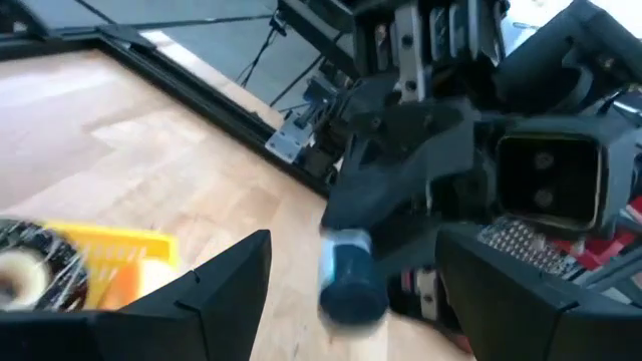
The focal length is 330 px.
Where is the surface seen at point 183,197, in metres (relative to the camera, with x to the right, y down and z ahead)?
(-0.155, 0.014, 0.357)

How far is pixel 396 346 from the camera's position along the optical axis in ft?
1.230

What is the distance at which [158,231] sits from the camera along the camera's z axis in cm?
31.0

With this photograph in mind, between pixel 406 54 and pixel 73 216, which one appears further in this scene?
pixel 73 216

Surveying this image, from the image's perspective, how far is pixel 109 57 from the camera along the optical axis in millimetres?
461

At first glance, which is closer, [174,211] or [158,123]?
[174,211]

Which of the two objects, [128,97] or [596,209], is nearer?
[596,209]

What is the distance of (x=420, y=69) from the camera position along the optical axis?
149mm

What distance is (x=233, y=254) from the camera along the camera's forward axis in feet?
0.280

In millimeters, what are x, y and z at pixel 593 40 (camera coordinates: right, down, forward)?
(139, -74, 166)

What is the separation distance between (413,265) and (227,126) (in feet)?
1.337

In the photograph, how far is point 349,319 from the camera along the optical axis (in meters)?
0.087

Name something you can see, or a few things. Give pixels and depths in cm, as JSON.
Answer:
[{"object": "yellow packet", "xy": [110, 263], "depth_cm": 22.9}]

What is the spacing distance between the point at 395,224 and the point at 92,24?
53.9cm

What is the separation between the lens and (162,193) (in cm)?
34.3

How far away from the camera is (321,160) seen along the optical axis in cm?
49.4

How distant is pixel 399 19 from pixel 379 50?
2.3cm

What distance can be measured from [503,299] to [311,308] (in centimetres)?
29.7
